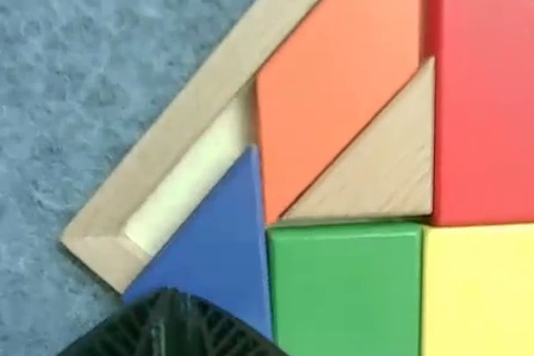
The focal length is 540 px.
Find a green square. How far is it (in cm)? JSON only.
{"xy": [345, 280], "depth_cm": 12.6}
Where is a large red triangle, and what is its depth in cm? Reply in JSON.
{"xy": [508, 57], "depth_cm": 11.5}
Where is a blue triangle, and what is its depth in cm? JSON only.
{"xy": [212, 260], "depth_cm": 12.4}
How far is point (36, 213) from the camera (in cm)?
13.4
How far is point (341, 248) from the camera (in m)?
0.125
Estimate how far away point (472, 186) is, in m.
0.121
